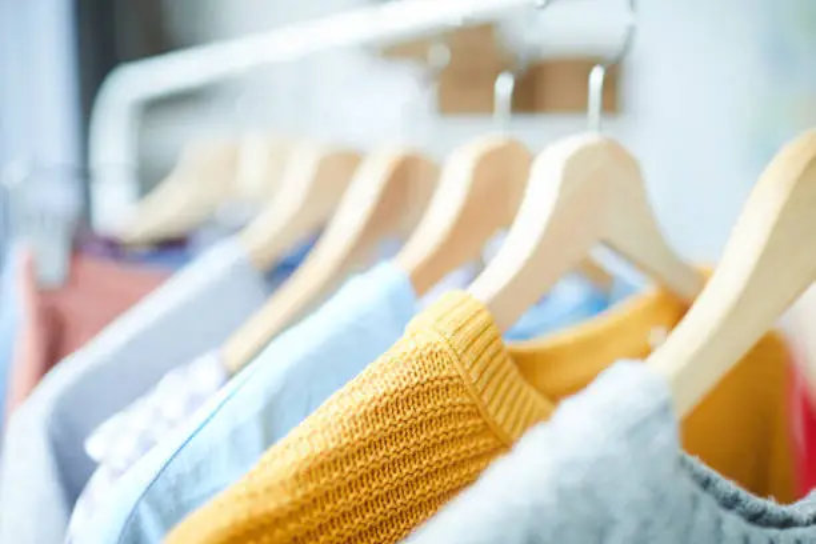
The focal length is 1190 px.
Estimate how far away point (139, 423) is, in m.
0.669
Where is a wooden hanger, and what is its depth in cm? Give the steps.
Position in the image: (475, 202)
Edge pixels: (424, 292), (515, 74)
Size in pixels = √((515 - 424)² + (292 - 74)²) = 236 px
Actual size ≈ 15.2 cm
Distance = focal length × actual size / size in pixels = 1190 × 15.2 / 236 = 76.6 cm
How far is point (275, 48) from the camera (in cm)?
94.7
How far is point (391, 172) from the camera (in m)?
0.852
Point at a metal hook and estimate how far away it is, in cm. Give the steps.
Position in the image: (503, 98)
Edge pixels: (502, 128), (506, 71)
Size in pixels = √((506 - 502)² + (128 - 71)²) = 57 px
Actual size ≈ 4.0 cm
Distance = focal length × actual size / size in pixels = 1190 × 4.0 / 57 = 83.5 cm
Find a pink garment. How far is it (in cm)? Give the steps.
Position in the image: (70, 315)
Edge pixels: (7, 400), (140, 267)
Size in pixels = √((140 - 7)² + (400 - 267)²) = 188 px
Actual size ≈ 15.4 cm
Distance = focal length × actual size / size in pixels = 1190 × 15.4 / 188 = 97.5 cm
